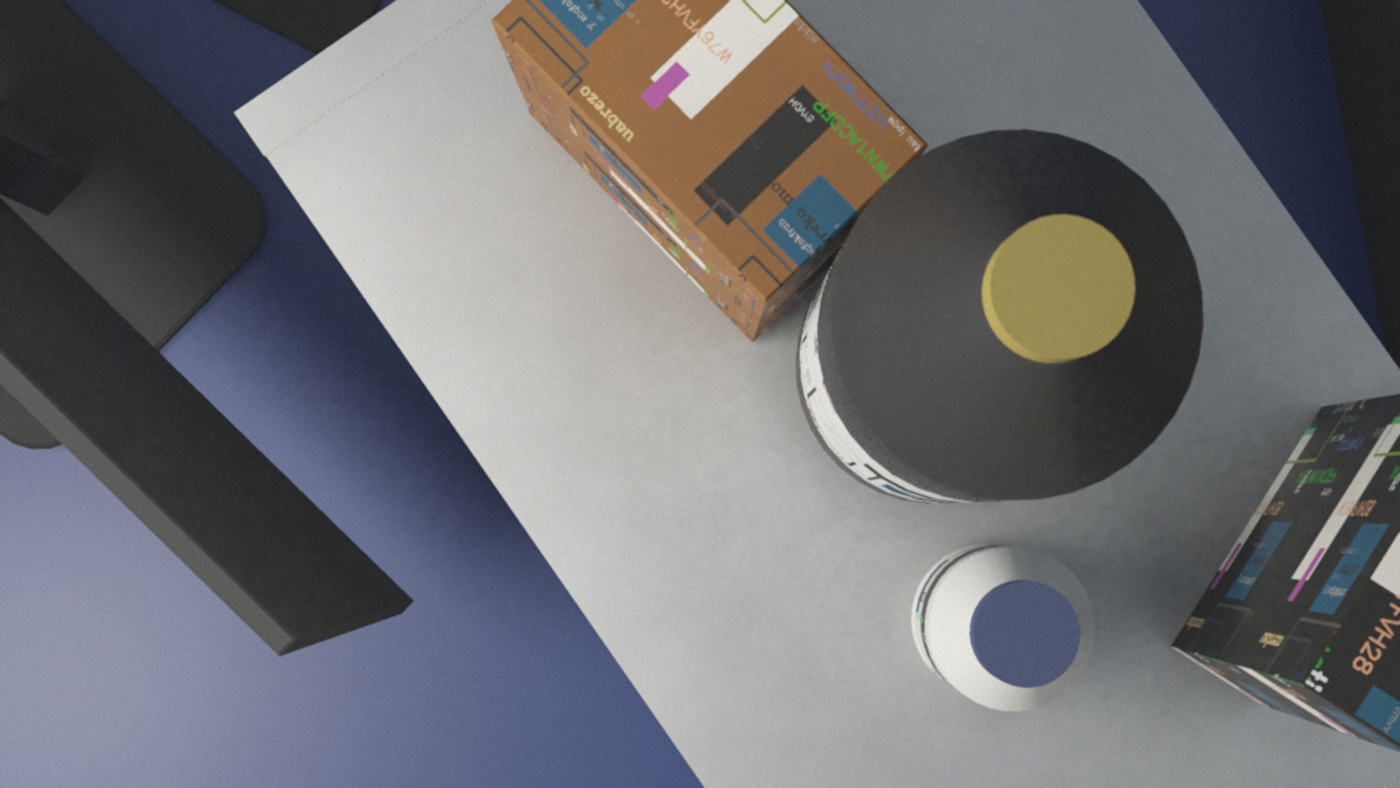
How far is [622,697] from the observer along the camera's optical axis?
129.4 cm

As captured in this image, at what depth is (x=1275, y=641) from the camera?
73.1 centimetres

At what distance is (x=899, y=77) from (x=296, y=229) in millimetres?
503

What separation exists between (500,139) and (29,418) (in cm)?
49.8

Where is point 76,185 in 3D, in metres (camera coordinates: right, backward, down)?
(-0.299, -1.293, -0.100)

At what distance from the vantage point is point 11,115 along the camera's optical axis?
1259mm

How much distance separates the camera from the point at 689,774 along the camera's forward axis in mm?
1292

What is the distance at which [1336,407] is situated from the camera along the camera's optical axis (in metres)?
0.845

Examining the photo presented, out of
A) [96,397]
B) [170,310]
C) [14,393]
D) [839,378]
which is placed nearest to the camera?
[839,378]

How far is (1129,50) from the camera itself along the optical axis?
2.867 ft

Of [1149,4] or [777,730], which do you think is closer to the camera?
[777,730]

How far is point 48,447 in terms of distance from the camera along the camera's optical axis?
4.234ft

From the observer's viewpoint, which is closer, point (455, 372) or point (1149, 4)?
point (455, 372)

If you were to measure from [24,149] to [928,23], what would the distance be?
0.482 meters

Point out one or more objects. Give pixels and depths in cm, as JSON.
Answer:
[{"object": "bottle", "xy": [1001, 324], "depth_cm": 55.8}]

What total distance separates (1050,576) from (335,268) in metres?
0.601

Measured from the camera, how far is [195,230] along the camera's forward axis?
1.293 m

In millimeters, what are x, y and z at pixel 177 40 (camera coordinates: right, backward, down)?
(-253, -1307, -171)
